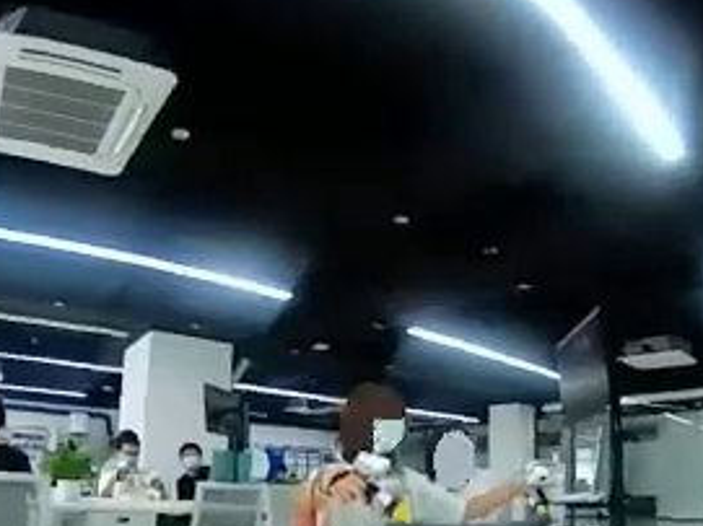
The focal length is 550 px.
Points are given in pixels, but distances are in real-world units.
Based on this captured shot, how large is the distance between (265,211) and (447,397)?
3.195 meters

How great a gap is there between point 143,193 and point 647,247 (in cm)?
343.9

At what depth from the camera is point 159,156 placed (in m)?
2.966

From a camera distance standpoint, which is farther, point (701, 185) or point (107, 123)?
point (701, 185)

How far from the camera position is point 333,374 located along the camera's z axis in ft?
19.905

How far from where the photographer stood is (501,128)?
273.5 cm

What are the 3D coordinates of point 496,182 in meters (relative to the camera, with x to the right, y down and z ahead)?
(0.837, -0.505, 3.160)

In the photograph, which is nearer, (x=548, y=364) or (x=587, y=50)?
(x=587, y=50)

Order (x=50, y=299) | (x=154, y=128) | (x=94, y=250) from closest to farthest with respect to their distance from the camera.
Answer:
(x=154, y=128) < (x=94, y=250) < (x=50, y=299)

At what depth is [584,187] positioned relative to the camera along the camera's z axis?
311.4cm

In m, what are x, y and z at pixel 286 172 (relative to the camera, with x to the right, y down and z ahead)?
(-0.372, -0.539, 3.161)

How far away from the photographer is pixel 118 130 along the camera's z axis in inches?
96.11

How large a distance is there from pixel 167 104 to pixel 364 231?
1665 mm

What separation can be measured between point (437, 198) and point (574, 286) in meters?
1.712

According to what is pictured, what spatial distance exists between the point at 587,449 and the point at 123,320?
497.1 centimetres

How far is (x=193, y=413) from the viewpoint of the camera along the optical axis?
18.684 feet

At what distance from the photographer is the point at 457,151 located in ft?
9.624

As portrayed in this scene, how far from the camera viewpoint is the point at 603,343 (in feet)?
5.685

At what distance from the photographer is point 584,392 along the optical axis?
187.7 centimetres

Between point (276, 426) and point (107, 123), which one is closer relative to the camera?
point (107, 123)

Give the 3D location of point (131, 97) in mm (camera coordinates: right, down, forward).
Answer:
(-952, -789, 2230)

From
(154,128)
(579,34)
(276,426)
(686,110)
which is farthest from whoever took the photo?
(276,426)

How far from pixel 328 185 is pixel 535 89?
4.444 feet
